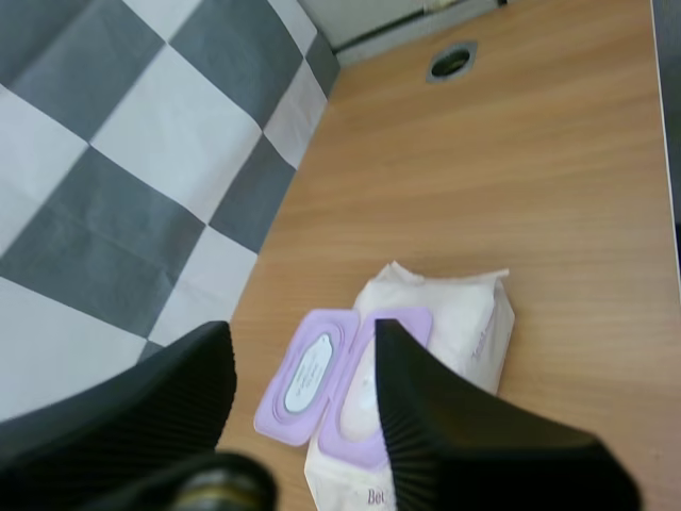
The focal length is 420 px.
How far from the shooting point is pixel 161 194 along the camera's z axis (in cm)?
48.7

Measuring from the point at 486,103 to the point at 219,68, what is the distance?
0.34m

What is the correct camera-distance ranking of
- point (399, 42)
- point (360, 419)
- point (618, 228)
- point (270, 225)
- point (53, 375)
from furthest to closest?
point (399, 42)
point (270, 225)
point (53, 375)
point (618, 228)
point (360, 419)

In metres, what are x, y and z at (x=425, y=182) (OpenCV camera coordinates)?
(0.088, -0.082, 0.474)

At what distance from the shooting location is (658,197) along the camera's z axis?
12.75 inches

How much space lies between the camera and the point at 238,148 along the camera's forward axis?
1.837 feet

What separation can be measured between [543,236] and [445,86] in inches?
11.63

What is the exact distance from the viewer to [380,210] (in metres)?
0.49

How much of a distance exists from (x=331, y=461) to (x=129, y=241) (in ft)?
1.12

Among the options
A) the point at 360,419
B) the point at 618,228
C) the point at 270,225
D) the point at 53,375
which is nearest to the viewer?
the point at 360,419

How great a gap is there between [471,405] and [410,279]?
28.0cm

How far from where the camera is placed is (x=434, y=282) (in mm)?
321

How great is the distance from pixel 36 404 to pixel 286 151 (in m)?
0.43

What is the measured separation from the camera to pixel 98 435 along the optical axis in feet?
0.21

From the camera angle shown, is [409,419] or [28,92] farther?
[28,92]

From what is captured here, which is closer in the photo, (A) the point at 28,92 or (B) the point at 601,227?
(B) the point at 601,227

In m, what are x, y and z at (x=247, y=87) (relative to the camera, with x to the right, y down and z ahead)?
(-0.139, -0.229, 0.568)

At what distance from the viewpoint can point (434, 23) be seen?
2.133ft

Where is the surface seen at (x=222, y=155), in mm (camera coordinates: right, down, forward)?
(-165, -129, 544)

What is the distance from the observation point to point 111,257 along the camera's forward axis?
44.7cm

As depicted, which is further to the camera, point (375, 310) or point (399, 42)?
point (399, 42)

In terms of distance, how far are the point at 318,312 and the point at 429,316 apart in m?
0.11

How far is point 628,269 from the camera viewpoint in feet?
1.00
